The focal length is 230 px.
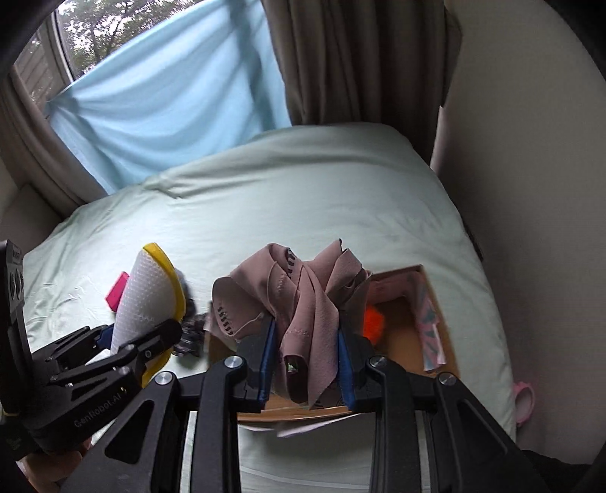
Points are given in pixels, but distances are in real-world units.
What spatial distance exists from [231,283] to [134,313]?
7.9 centimetres

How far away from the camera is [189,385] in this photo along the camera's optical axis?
6.5 centimetres

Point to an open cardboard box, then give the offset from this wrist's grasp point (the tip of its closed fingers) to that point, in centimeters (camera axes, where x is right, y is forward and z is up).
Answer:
(424,341), offset (17.8, 16.4, -8.5)

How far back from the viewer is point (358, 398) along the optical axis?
0.208 feet

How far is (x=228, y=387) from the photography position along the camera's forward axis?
0.063 m

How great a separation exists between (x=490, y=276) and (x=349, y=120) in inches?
26.26

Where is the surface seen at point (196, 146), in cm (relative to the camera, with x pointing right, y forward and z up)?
(-49.2, 89.9, 51.6)

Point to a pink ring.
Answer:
(524,402)

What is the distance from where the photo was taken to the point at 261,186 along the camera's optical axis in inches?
22.55

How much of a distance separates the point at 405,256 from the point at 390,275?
0.418ft

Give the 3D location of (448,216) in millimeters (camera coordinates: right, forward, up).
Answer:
(312, 421, 91)

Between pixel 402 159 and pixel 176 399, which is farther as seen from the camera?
pixel 402 159

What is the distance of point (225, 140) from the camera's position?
0.898 meters

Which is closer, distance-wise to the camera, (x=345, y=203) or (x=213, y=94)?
(x=345, y=203)

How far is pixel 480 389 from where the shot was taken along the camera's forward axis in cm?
24.7

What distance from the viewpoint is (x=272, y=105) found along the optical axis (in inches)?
31.05

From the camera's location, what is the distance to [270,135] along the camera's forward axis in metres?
0.638

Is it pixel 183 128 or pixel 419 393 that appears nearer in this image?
pixel 419 393

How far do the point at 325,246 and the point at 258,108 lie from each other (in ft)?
2.375

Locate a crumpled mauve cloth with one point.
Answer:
(299, 296)
